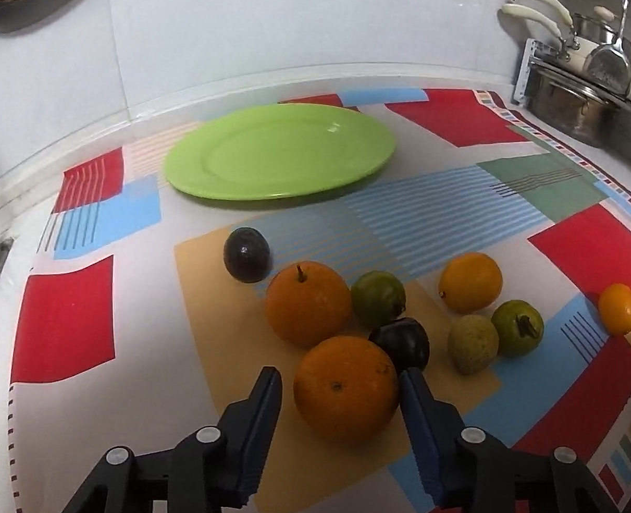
Depth comparison between the point at column 316, row 65 and the point at column 341, row 283: which is farther?
The point at column 316, row 65.
Tell me the distance from the viewpoint to the point at column 150, row 408. (in millimetres)
126 mm.
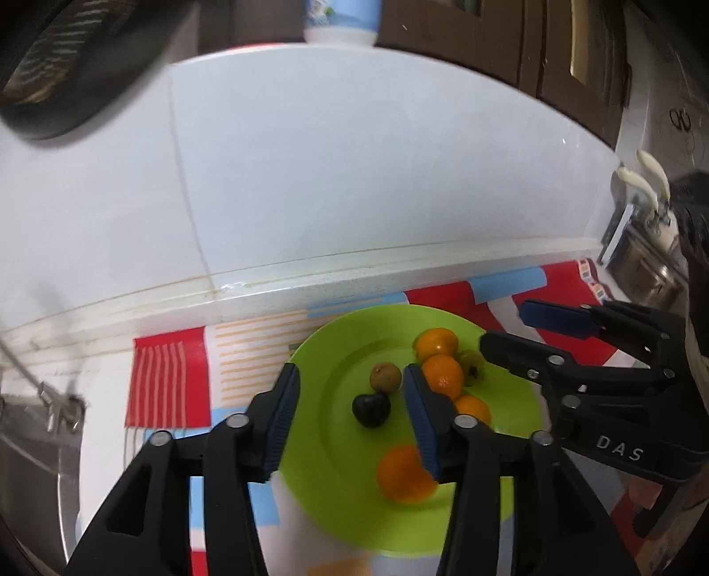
Depth comparison between the point at column 335, row 411 and the point at column 322, row 92: which is farther?
The point at column 335, row 411.
Tell me the distance from the viewpoint to the point at column 228, row 93. (in millimetres)
127 mm.
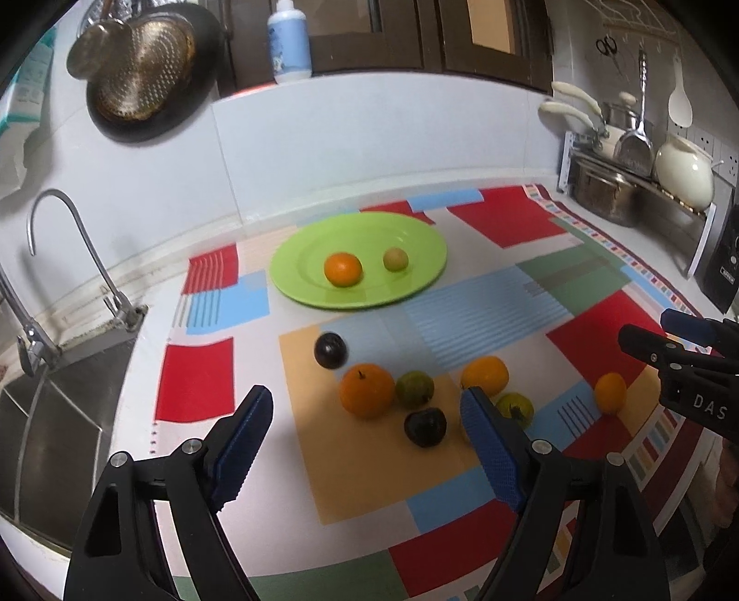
Depth comparison between the point at column 565, row 196 and the point at column 293, row 287: which is farther?
The point at column 565, row 196.
Tell me the distance from the viewpoint to the point at column 512, row 365. (in millimetres)
217 mm.
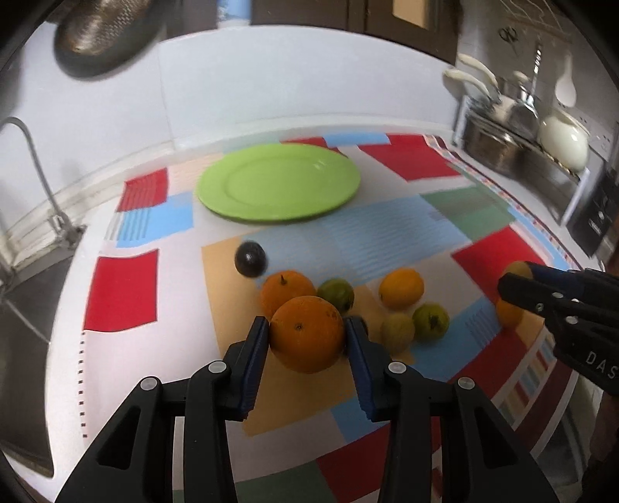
Depth comparison between the point at column 313, row 375 and the point at column 112, row 218: which is farther?
The point at column 112, row 218.
Tell me the distance from the viewpoint to the point at column 392, row 295. (in millimetres)
166 mm.
